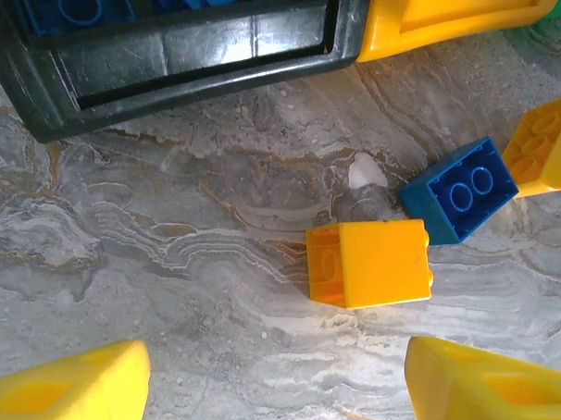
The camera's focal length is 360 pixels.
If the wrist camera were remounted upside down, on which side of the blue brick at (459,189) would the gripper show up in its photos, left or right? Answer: Right
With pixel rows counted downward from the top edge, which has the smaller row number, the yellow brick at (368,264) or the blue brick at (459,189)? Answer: The blue brick
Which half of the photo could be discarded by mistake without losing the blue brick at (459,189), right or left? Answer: Left
